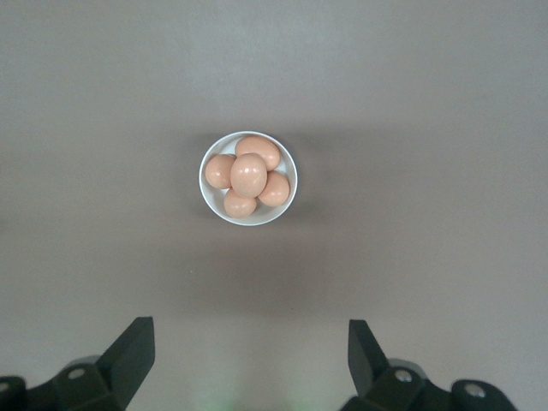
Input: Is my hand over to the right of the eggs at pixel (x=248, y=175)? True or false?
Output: True.
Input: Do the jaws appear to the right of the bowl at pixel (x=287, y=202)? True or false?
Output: False.
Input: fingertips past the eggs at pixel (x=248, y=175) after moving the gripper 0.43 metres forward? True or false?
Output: True.
